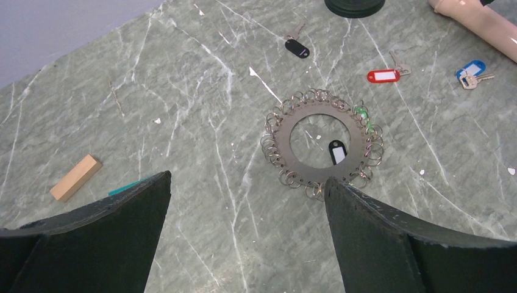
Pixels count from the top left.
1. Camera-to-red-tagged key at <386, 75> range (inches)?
Approximately 16.1 in.
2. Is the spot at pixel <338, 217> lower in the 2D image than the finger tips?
Yes.
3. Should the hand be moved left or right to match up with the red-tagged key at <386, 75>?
Right.
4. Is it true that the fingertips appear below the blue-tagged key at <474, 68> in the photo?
Yes.
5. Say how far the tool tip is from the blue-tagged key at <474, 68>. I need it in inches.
Approximately 17.3 in.
